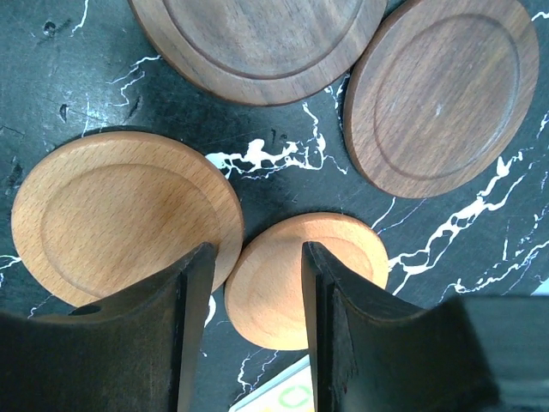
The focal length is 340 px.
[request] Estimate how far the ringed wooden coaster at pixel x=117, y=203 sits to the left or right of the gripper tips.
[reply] Maybe 2.1 in left.
